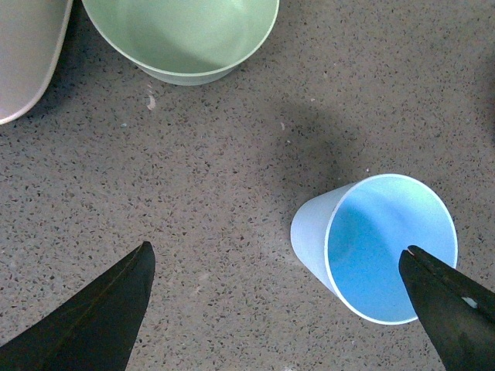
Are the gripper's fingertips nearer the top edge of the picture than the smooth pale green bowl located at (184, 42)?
no

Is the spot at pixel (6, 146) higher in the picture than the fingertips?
yes

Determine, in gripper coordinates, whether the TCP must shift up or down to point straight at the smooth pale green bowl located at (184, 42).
up

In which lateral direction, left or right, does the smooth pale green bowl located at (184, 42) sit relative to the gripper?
left

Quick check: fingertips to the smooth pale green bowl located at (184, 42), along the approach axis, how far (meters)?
~0.168 meters

